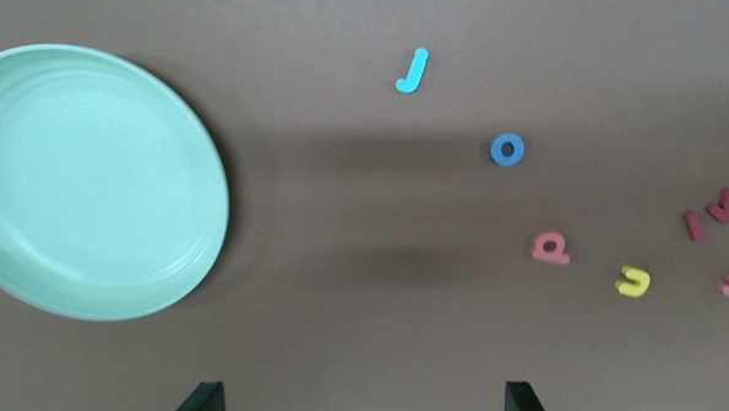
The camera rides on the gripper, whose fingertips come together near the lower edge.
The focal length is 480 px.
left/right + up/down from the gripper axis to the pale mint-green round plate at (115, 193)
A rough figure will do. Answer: Left: 20 cm, then up: 6 cm.
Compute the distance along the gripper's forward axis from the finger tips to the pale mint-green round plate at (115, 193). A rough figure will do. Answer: Around 19 cm.
